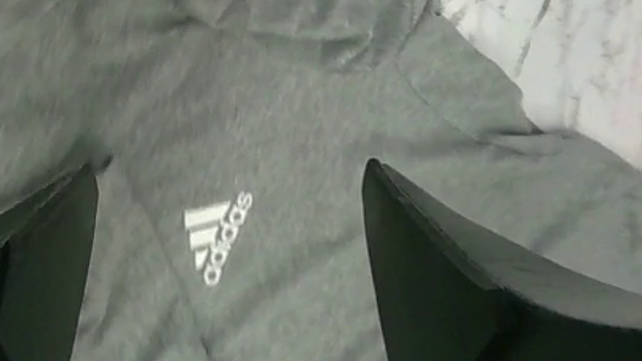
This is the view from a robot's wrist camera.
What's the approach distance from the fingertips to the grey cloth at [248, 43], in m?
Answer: Approximately 0.158 m.
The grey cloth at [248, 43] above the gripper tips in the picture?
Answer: Yes.
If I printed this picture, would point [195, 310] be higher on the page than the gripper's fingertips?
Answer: No.
